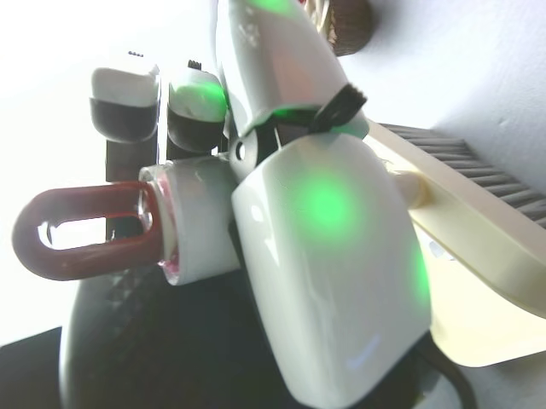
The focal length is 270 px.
Depth of the spot at pixel 487,77 from the viewer? I'd estimate 170 millimetres.
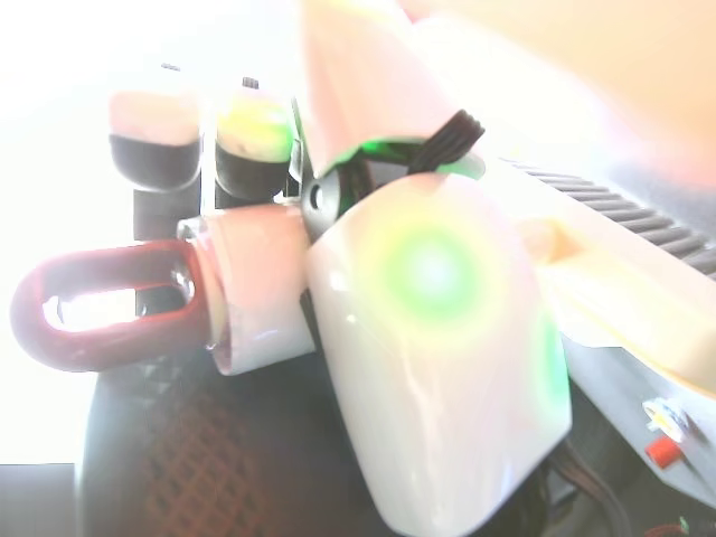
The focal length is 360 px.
Depth of the spot at pixel 602,462 from the viewer? I'd estimate 604 millimetres.
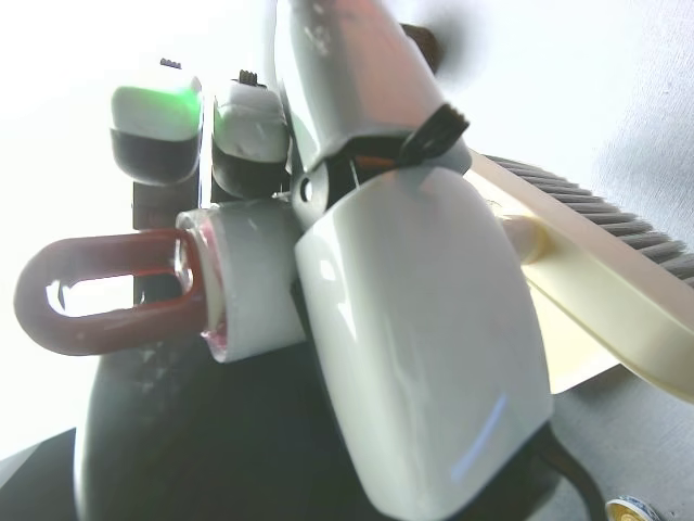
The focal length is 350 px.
Depth of the spot at pixel 462,25 from the viewer? I'd estimate 267 millimetres.
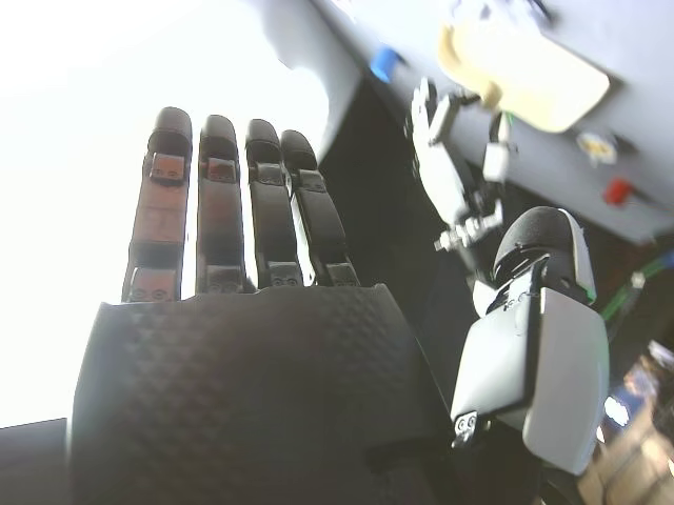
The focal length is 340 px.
Depth of the spot at pixel 308,64 from the viewer? I'd estimate 524 millimetres.
